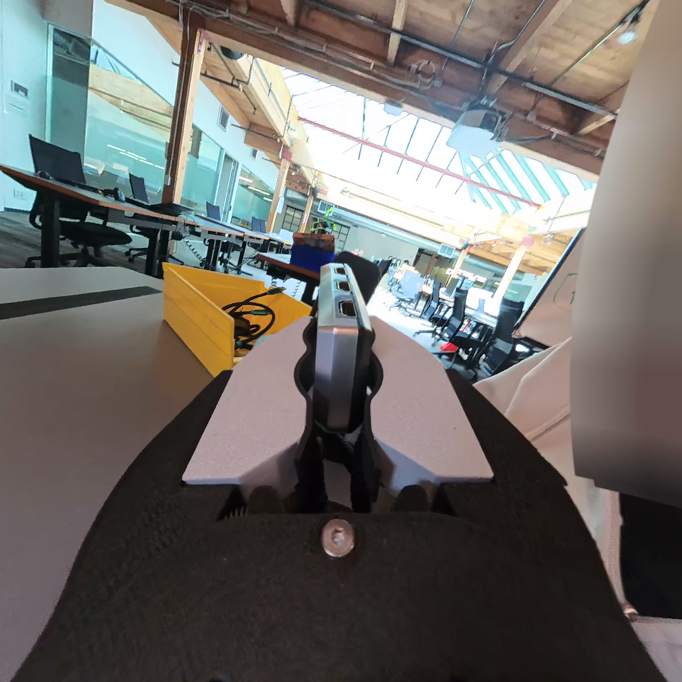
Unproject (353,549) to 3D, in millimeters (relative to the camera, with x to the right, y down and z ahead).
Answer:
(2, 36, 49)

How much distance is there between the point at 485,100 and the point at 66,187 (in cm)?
414.2

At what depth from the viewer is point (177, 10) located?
3.54 m

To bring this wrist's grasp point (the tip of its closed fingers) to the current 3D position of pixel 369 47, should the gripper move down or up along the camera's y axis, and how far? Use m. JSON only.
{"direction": "up", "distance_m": 3.518}

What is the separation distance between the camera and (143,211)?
2.16m

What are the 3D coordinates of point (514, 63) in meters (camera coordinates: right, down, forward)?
(1.721, -2.747, 2.832)

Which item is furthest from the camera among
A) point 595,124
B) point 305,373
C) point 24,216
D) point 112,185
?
point 112,185

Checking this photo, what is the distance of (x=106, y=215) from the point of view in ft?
6.58

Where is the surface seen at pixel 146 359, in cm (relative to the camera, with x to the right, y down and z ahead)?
(-26.8, 2.5, 39.3)

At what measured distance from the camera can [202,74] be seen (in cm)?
487.5

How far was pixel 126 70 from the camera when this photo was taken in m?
4.24

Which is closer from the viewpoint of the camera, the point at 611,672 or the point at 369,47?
the point at 611,672

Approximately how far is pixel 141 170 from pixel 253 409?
634.7 centimetres

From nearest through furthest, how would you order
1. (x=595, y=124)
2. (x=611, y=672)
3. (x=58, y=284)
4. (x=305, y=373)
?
(x=611, y=672) < (x=305, y=373) < (x=58, y=284) < (x=595, y=124)

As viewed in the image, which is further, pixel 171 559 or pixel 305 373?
pixel 305 373

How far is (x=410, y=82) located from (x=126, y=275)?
167.73 inches

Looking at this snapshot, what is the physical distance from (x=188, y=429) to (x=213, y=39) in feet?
17.92

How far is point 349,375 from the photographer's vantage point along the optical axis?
0.09 meters

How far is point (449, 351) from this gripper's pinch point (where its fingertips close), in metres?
4.02

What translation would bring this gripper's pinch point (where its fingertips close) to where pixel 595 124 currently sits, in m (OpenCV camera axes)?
(2.838, -2.408, 3.046)

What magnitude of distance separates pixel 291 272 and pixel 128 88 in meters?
5.09

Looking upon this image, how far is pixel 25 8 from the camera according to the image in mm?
3419

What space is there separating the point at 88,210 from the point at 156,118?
4167 millimetres

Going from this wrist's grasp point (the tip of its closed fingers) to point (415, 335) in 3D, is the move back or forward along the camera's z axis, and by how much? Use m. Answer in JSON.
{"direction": "forward", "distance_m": 4.735}

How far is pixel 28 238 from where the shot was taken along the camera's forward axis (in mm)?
3156

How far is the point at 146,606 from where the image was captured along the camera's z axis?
42mm

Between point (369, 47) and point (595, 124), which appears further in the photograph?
point (369, 47)
